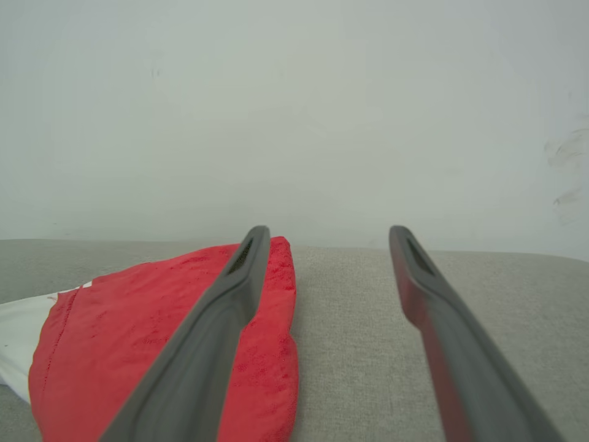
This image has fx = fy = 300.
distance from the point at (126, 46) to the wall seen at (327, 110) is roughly 0.381 m
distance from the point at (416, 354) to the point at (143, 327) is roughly 0.225 m
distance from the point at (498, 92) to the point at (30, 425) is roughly 0.673 m
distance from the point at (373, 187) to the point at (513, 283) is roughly 0.293 m
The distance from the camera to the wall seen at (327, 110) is 0.521 m.
